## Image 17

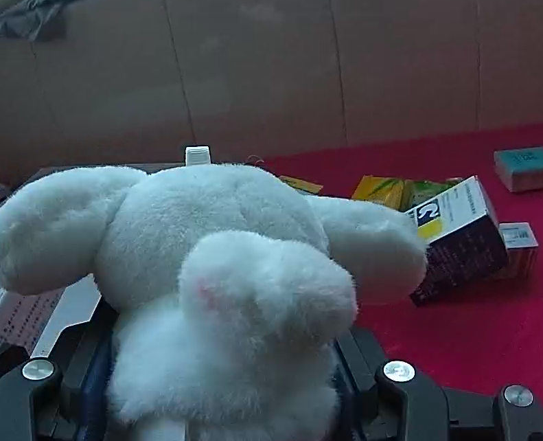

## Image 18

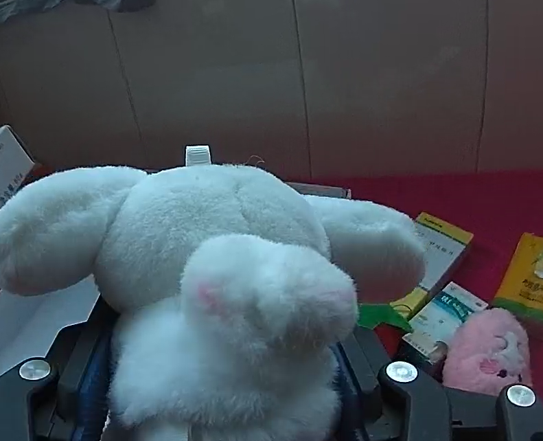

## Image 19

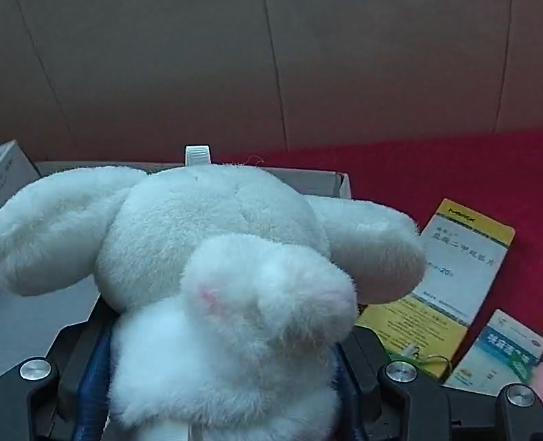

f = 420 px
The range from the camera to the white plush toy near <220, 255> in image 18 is 7.8 centimetres.
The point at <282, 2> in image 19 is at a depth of 27.6 centimetres.
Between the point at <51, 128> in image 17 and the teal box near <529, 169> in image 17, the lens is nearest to the teal box near <529, 169> in image 17.
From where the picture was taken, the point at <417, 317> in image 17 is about 29.7 centimetres away.
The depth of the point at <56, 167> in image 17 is 56.3 centimetres.
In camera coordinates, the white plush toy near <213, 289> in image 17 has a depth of 7.4 centimetres.
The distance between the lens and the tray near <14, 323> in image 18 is 31.1 centimetres.
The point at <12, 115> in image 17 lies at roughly 51.9 centimetres from the camera.
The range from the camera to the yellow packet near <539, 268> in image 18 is 27.4 centimetres.
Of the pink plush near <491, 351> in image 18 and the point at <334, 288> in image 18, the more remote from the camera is the pink plush near <491, 351> in image 18.
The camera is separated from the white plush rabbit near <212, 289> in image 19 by 7.6 centimetres.
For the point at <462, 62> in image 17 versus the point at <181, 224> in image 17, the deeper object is the point at <462, 62> in image 17.
